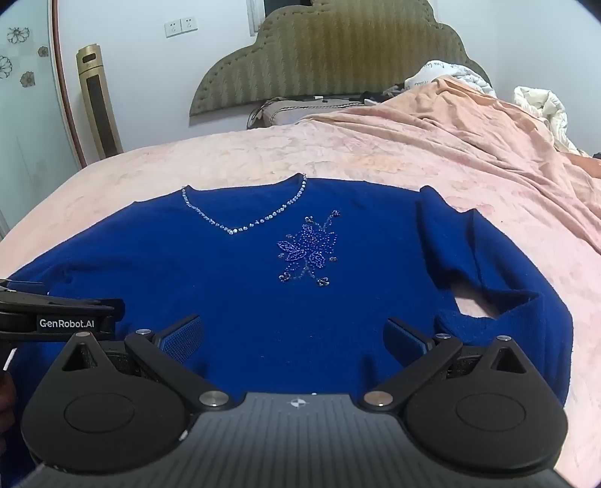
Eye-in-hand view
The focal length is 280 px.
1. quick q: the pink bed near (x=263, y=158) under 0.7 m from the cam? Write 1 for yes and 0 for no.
1
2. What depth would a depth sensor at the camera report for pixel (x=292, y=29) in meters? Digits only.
1.128
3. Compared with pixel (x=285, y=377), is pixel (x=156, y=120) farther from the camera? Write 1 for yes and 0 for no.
1
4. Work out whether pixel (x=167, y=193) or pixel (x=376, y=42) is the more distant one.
pixel (x=376, y=42)
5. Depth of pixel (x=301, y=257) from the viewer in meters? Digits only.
0.267
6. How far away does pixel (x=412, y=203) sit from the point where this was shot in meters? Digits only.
0.324
